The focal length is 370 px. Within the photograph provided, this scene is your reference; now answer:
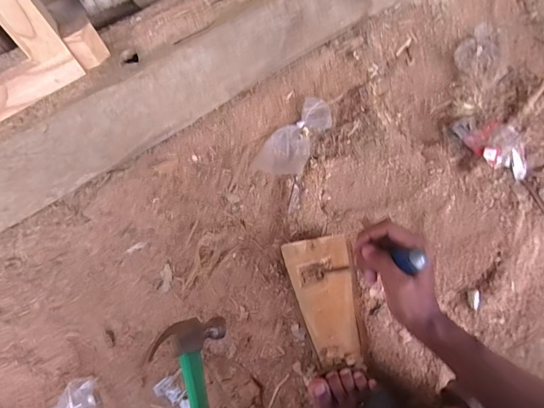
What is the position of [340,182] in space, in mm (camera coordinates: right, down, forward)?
(123, -38, 672)

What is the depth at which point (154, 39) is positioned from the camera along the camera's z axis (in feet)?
2.005

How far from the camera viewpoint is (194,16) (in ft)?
2.044

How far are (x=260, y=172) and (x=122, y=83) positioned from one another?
0.874ft

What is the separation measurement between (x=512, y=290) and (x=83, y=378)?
0.668 metres

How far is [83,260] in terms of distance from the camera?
650mm

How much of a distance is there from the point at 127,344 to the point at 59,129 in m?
0.356

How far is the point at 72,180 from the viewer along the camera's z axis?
25.51 inches

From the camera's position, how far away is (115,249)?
654 mm

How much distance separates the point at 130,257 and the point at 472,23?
0.800 m

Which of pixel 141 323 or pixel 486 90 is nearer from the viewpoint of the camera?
pixel 141 323

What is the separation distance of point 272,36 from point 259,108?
129mm

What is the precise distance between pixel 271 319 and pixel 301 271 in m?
0.091

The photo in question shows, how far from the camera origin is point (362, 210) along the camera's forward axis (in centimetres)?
64.8

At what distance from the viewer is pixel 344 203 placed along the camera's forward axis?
66.0 centimetres

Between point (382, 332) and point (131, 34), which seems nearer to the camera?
point (382, 332)

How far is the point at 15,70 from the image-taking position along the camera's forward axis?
521mm

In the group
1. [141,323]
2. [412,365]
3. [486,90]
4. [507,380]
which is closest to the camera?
[507,380]

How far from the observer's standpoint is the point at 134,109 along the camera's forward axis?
62.1 centimetres

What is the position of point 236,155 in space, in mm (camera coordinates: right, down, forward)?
(-64, -89, 687)

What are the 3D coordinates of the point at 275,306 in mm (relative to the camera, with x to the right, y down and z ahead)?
(6, 164, 599)

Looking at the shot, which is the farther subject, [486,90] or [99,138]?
[486,90]

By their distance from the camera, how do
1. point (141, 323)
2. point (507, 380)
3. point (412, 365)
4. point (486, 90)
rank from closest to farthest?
1. point (507, 380)
2. point (412, 365)
3. point (141, 323)
4. point (486, 90)
